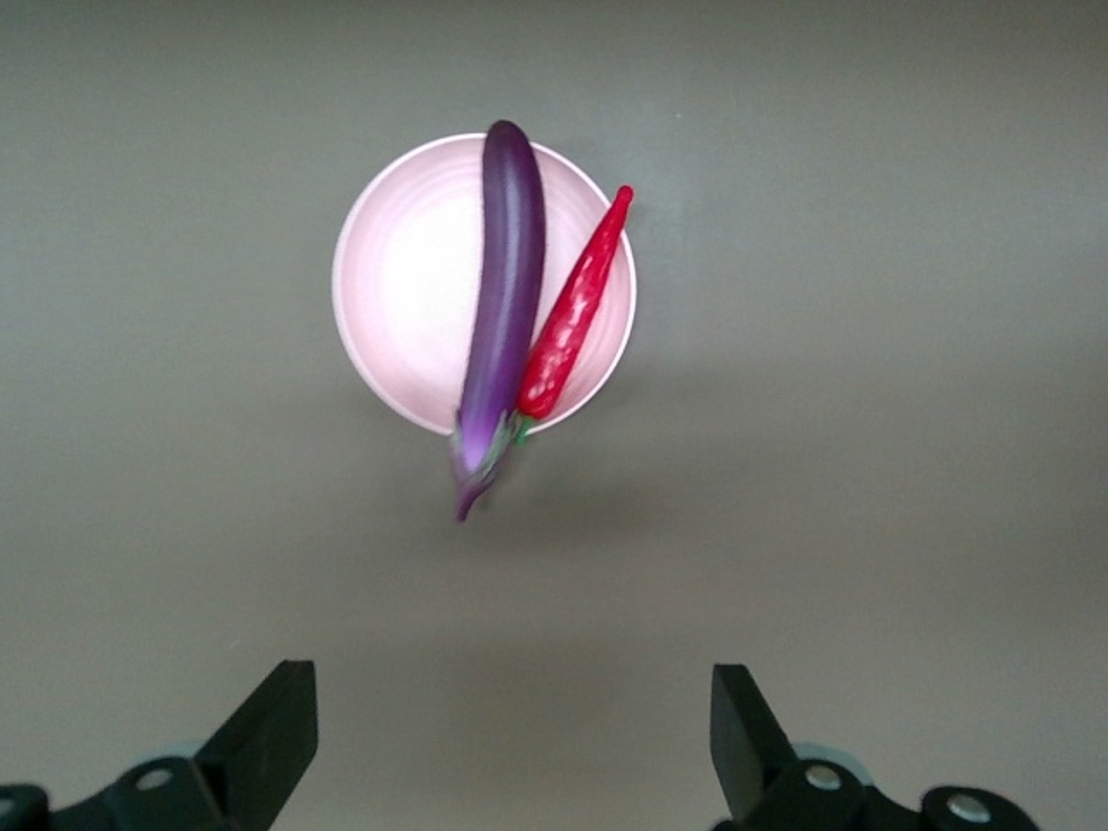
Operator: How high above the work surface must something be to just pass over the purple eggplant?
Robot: 6.0 centimetres.
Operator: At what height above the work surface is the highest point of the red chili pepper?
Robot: 4.2 centimetres.
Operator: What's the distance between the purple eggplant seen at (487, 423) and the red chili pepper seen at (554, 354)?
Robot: 6.3 centimetres.
